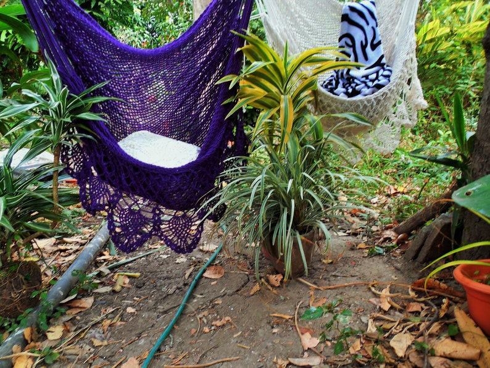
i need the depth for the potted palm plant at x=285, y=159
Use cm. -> 222.3
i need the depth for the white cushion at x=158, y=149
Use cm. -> 242.4
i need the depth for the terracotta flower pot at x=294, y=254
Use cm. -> 223.2
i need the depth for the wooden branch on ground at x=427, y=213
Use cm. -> 226.9
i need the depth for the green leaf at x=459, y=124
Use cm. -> 203.5
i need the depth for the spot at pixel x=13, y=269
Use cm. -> 218.0
